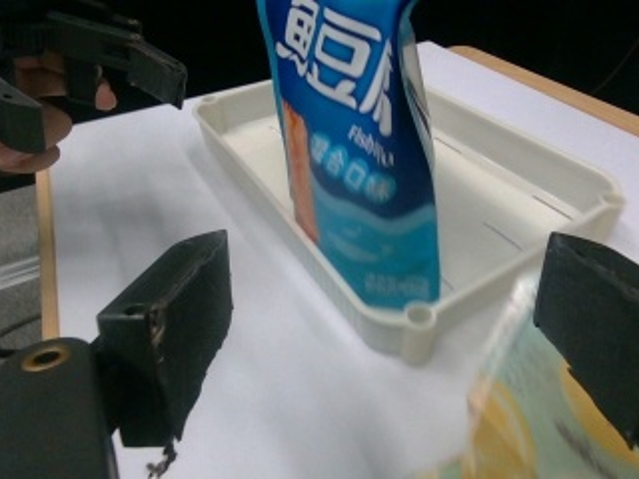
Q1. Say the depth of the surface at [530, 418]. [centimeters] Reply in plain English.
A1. The camera is separated from the surface at [530, 418] by 13.7 cm.

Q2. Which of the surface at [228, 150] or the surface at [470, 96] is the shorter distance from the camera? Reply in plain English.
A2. Between the surface at [228, 150] and the surface at [470, 96], the one closer to the camera is the surface at [228, 150].

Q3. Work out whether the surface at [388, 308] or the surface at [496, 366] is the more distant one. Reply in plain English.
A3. Looking at the surface at [388, 308] and the surface at [496, 366], the one further back is the surface at [388, 308].

